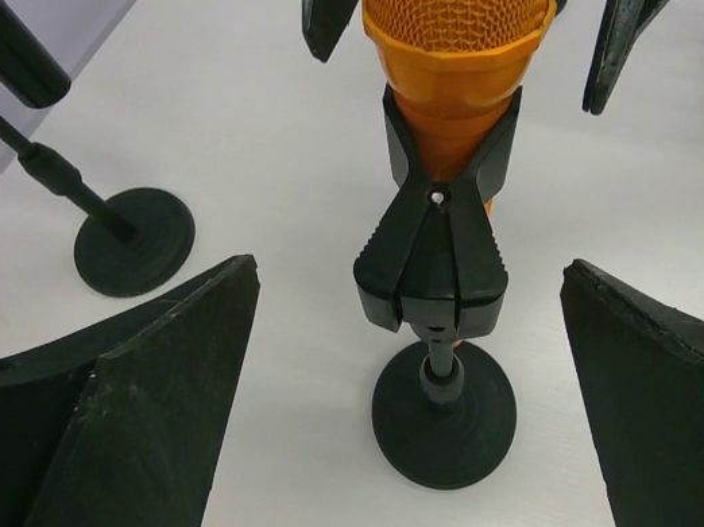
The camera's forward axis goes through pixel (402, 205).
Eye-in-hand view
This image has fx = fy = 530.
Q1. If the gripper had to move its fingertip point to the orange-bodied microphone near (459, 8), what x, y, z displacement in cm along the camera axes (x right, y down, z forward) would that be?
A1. (1.2, -6.3, -3.2)

